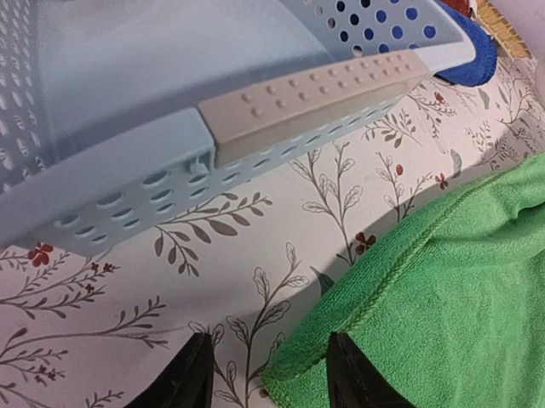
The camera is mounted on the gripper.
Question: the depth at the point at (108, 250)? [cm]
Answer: 11.8 centimetres

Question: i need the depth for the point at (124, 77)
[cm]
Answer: 14.6 centimetres

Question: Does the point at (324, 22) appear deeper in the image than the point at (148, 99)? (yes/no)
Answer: yes

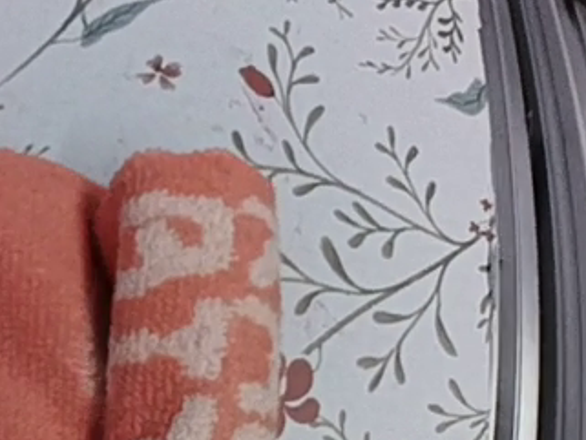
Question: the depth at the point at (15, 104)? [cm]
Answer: 12.6 centimetres

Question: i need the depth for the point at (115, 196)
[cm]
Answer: 9.8 centimetres

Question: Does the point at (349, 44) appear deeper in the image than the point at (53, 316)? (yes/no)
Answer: yes

